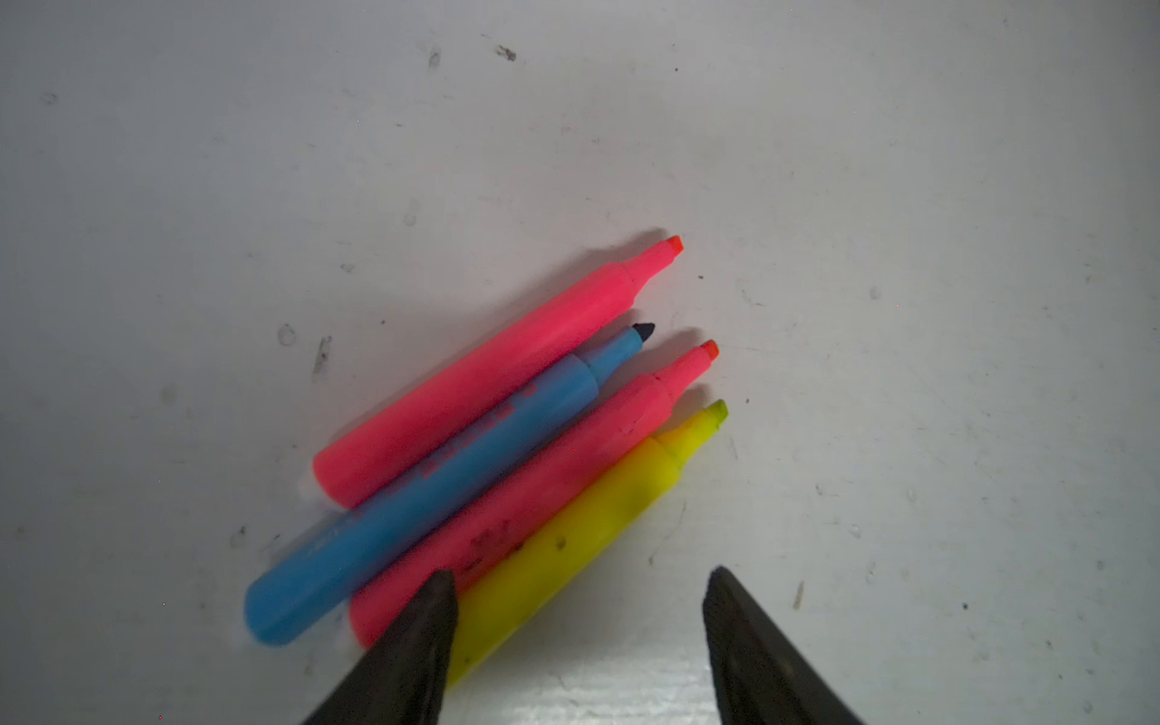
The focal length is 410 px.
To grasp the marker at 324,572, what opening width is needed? I'd put it at 1.5 cm.
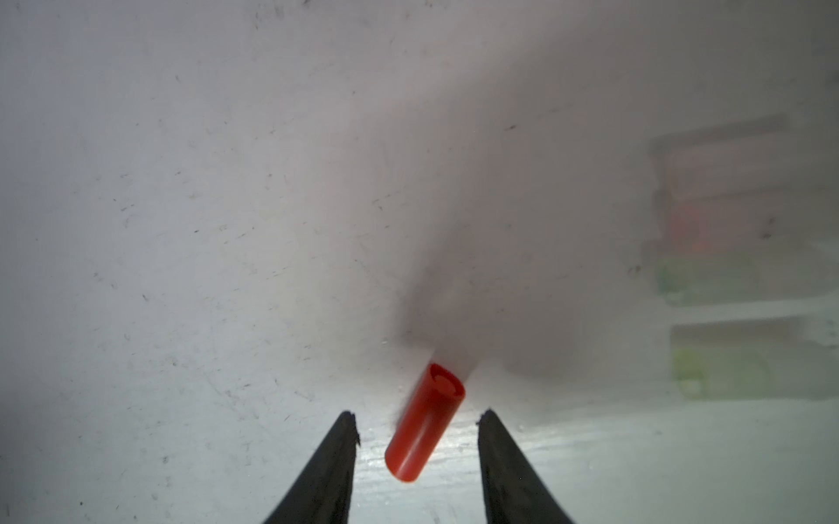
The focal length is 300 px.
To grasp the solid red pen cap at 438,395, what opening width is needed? I'd put it at 1.6 cm.
